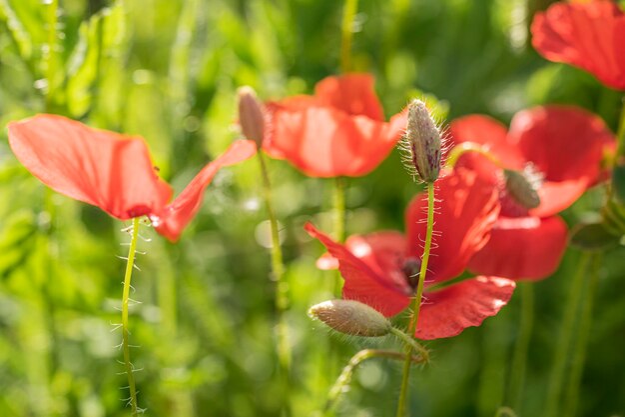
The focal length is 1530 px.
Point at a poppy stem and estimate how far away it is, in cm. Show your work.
Position in the image: (280, 286)
Endpoints: (260, 150), (290, 414)
Size in pixels = √((290 − 260)² + (414 − 150)²) = 266 px
True size ≈ 8.1 cm
Depth = focal length × true size / size in pixels = 1530 × 8.1 / 266 = 46.6 cm
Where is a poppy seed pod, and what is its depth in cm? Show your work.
Position in the image: (423, 142)
Endpoints: (416, 100), (429, 182)
Size in pixels = √((429 − 416)² + (182 − 100)²) = 83 px
True size ≈ 2.1 cm
Depth = focal length × true size / size in pixels = 1530 × 2.1 / 83 = 38.7 cm
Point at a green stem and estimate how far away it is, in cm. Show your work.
Position in the image: (521, 345)
Endpoints: (514, 408), (529, 282)
Size in pixels = √((529 − 514)² + (408 − 282)²) = 127 px
True size ≈ 4.0 cm
Depth = focal length × true size / size in pixels = 1530 × 4.0 / 127 = 48.2 cm
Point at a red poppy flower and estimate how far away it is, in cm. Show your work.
Position in the image: (111, 170)
Endpoints: (9, 140), (201, 196)
Size in pixels = √((201 − 9)² + (196 − 140)²) = 200 px
True size ≈ 5.4 cm
Depth = focal length × true size / size in pixels = 1530 × 5.4 / 200 = 41.3 cm
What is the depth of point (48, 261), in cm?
49.9
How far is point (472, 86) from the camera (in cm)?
57.8
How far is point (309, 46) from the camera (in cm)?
55.9
